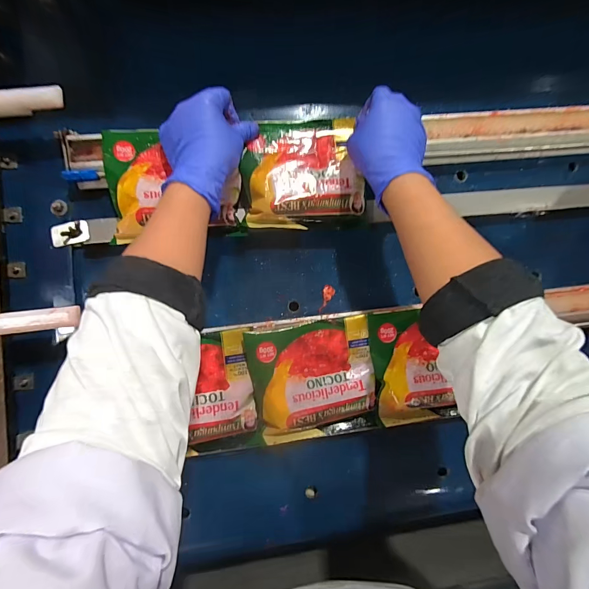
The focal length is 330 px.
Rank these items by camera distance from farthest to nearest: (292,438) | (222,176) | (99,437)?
(292,438) > (222,176) > (99,437)

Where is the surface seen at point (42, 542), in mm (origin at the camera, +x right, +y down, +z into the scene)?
(-107, 106, 142)

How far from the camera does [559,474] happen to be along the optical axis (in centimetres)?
17.5

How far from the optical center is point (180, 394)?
22.5 centimetres

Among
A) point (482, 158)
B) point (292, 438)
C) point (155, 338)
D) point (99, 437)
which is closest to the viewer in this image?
point (99, 437)

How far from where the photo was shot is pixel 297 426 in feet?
1.199

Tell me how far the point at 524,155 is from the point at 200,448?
0.542m

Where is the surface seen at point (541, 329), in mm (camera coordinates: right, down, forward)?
(164, 23, 223)

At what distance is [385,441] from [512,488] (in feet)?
1.164

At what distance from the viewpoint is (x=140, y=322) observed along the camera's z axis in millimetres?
216

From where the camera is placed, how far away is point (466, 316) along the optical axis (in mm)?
246

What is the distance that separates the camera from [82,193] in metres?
0.379

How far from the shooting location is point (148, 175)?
36.0 cm

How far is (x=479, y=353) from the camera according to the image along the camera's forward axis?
0.234m

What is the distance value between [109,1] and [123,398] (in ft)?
1.668

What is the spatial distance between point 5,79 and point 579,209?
0.745 metres

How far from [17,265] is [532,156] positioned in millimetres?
648

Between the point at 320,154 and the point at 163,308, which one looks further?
the point at 320,154

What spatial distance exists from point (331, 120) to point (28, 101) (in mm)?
323

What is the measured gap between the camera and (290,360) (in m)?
0.368

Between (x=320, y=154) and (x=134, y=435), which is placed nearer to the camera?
(x=134, y=435)

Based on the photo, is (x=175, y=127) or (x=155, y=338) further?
(x=175, y=127)

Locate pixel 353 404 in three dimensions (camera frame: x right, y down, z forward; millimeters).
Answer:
(66, 124, 378)
